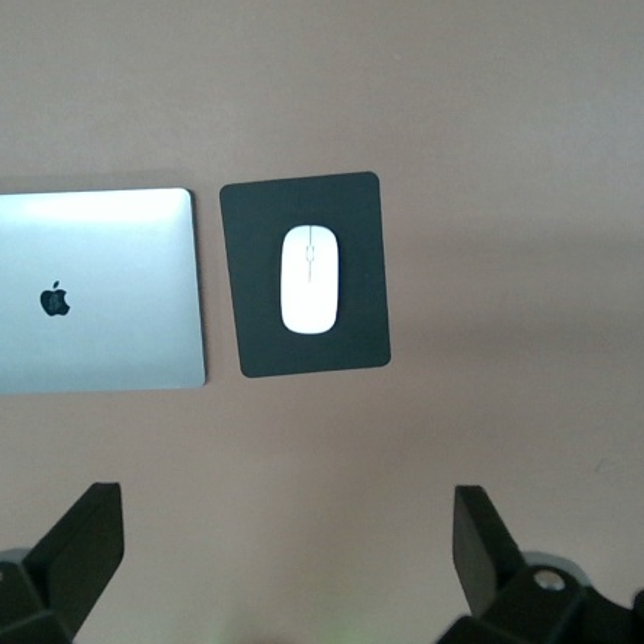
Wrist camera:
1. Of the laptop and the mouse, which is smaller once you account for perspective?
the mouse
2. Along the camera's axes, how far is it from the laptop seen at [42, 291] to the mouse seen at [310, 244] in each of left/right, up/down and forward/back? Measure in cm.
right 27.9 cm, up 4.6 cm, back 1.7 cm
